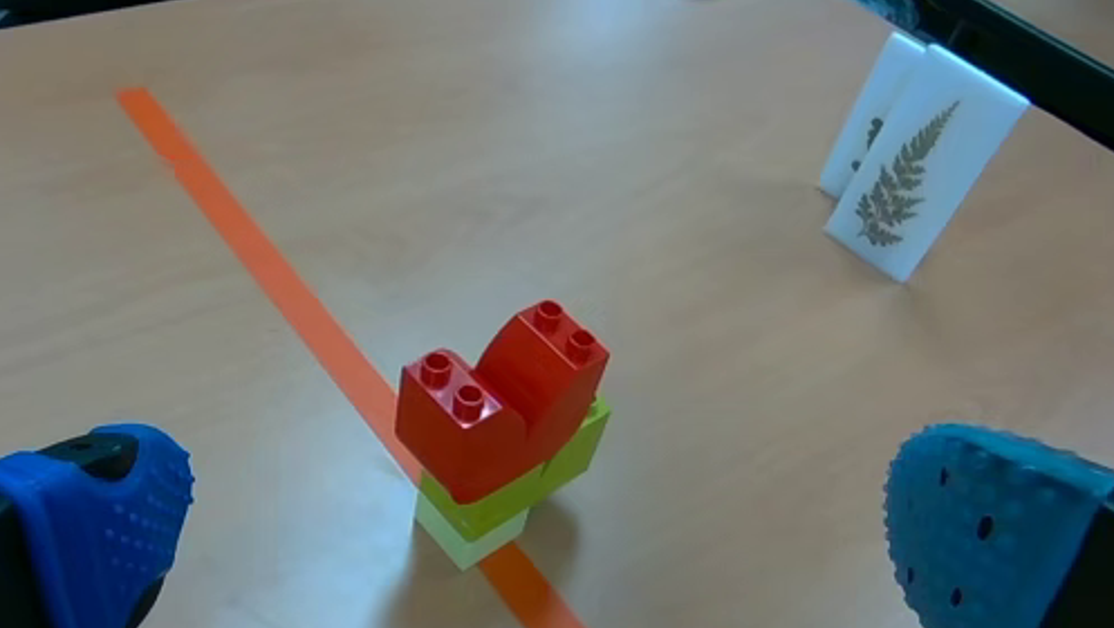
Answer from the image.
**Question:** In the camera image, which way does the gripper travel when it goes straight from the white card at <951, 119> over to the lime-green brick at <574, 460>: right or left?
**Answer:** Left.

**Question:** Would a leftward swipe starting at the white card at <951, 119>, as seen by the camera, head toward the lime-green brick at <574, 460>?
**Answer:** Yes.

**Question:** In a top-to-bottom list of what's in the photo, would the lime-green brick at <574, 460> be placed after the white card at <951, 119>?
**Answer:** Yes.

